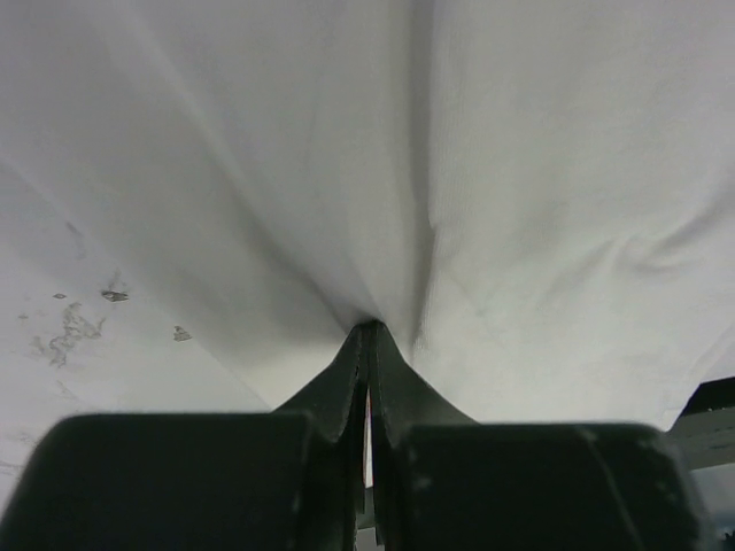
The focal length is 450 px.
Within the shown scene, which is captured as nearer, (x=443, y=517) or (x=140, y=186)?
(x=443, y=517)

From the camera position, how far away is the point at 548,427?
0.110 feet

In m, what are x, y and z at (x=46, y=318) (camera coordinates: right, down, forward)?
(-0.096, 0.012, 0.131)

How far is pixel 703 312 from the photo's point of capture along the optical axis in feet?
0.531

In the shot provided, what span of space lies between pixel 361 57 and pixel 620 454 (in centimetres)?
8.0

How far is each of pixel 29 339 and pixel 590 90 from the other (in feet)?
0.559

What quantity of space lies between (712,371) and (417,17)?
204 millimetres

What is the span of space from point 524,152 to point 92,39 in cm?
9.2

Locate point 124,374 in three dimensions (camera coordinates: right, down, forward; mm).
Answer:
(-89, 35, 159)

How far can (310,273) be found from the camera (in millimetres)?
135

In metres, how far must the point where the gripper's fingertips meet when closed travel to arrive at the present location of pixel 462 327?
0.033

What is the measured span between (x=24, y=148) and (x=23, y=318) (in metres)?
0.063

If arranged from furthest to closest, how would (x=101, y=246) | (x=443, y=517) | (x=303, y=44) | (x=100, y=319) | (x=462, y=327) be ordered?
(x=462, y=327) → (x=100, y=319) → (x=101, y=246) → (x=303, y=44) → (x=443, y=517)

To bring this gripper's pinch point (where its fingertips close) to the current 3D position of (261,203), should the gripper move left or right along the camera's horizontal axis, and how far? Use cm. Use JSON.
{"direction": "left", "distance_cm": 2.7}

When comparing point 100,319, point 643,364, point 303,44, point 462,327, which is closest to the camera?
point 303,44

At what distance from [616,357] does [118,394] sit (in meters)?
0.194

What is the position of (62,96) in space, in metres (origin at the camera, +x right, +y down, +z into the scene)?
(-0.060, -0.035, 0.086)

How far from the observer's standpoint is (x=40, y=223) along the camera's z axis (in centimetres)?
10.4

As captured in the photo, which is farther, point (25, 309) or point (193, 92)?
point (25, 309)

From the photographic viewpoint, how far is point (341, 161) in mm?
107

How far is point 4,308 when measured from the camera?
12.6 centimetres

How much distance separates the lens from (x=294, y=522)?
0.032 metres

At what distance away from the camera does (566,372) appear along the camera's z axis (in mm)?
184

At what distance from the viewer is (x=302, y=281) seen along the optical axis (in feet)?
0.450

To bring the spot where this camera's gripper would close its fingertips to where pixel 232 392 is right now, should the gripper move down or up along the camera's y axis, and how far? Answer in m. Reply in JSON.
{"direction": "down", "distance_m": 0.027}

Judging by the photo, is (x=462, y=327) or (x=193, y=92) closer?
(x=193, y=92)

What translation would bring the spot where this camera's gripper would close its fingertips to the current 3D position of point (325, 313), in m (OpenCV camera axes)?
(-0.014, -0.006, 0.001)
